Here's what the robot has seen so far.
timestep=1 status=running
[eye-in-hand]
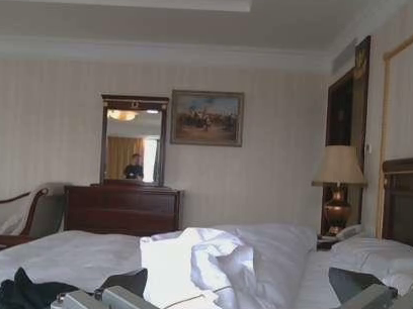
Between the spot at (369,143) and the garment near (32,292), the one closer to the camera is the garment near (32,292).
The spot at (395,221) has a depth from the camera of 252 centimetres.
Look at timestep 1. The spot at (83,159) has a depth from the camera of 448 centimetres.
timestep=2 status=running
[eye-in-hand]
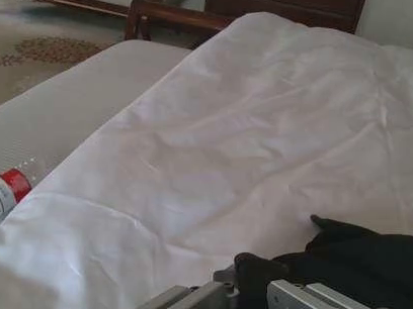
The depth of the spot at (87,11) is 376 centimetres.
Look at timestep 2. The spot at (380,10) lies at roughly 326 centimetres from the camera.
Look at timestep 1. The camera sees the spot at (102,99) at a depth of 453 centimetres.
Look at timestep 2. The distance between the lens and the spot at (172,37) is 351 centimetres.
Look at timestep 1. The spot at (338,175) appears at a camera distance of 304 centimetres.
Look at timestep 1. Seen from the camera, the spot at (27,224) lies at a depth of 371 centimetres.
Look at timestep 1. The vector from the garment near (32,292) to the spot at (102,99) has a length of 362 centimetres.
